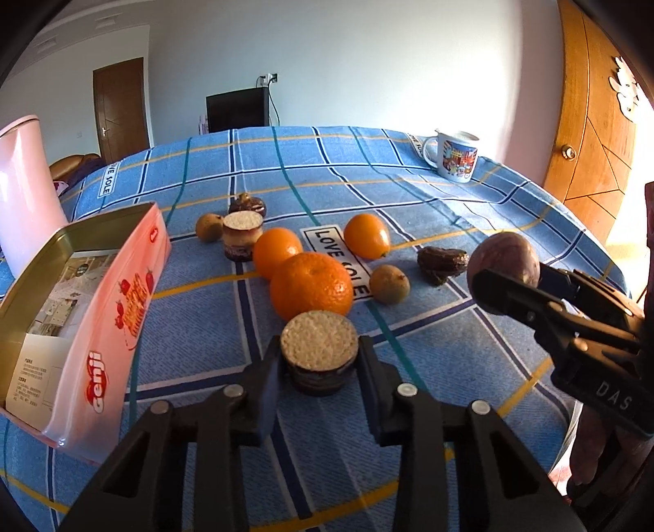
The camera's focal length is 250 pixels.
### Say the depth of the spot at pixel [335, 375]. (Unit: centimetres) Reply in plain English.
Judging by eye, the spot at pixel [335, 375] is 9.9 centimetres from the camera.

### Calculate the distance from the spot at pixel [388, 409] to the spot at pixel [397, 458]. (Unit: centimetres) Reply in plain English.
The segment joining the spot at pixel [388, 409] and the spot at pixel [397, 458] has a length of 4.2 centimetres.

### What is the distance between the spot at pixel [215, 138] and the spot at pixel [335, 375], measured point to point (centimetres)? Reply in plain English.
The 3D distance between the spot at pixel [215, 138] and the spot at pixel [335, 375] comes to 43.1 centimetres.

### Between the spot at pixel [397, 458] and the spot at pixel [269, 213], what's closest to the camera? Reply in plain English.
Out of the spot at pixel [397, 458] and the spot at pixel [269, 213], closest to the camera is the spot at pixel [397, 458].

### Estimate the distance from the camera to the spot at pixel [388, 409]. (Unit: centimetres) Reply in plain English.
The camera is separated from the spot at pixel [388, 409] by 7.1 centimetres.

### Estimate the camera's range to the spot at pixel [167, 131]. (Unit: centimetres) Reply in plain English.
The distance from the camera to the spot at pixel [167, 131] is 254.0 centimetres.

